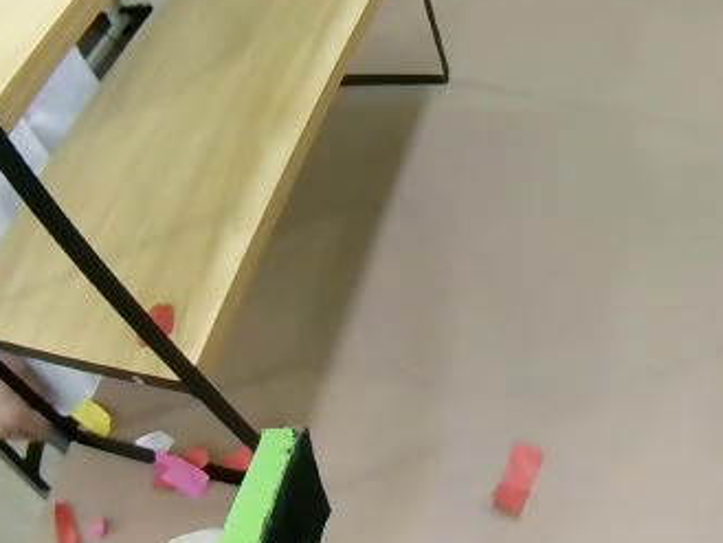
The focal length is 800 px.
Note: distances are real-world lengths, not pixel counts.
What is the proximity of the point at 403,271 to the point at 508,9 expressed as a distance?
1.055 feet

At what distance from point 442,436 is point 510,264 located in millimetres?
142

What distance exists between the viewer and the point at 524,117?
2.182ft

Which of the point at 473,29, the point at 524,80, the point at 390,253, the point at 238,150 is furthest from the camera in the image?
the point at 473,29

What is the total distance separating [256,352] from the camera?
60.4 centimetres

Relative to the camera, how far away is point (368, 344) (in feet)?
1.894

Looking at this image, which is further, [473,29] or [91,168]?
[473,29]

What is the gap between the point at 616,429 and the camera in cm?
48.1

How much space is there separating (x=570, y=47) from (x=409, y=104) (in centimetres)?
15.9

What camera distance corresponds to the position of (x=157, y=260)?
0.456 m

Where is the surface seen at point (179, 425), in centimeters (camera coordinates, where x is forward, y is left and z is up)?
(58.6, 13.9, -11.6)

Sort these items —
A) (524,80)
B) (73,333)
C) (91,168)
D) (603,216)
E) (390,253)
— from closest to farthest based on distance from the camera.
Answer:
(73,333)
(91,168)
(603,216)
(390,253)
(524,80)

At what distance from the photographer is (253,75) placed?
0.534m

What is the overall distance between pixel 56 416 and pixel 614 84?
540 mm

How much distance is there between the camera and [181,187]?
1.599ft

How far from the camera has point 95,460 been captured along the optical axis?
587 mm

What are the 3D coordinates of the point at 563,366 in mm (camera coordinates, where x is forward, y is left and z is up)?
(520, -134, -65)

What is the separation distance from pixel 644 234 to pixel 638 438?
0.163m

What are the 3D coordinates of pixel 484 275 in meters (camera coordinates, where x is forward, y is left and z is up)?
(0.582, -0.090, -0.004)

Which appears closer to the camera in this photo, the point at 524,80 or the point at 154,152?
the point at 154,152

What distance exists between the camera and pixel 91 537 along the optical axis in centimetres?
54.9

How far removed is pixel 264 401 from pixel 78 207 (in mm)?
190

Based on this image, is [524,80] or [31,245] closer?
[31,245]
